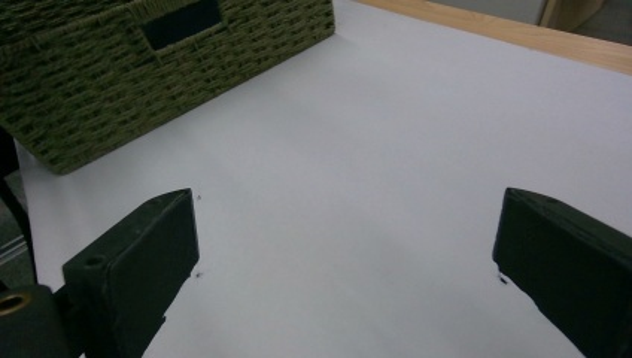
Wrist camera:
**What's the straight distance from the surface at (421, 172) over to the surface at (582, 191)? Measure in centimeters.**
10.8 cm.

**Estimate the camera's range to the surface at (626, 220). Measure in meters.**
0.204 m.

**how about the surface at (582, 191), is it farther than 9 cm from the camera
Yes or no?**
Yes.

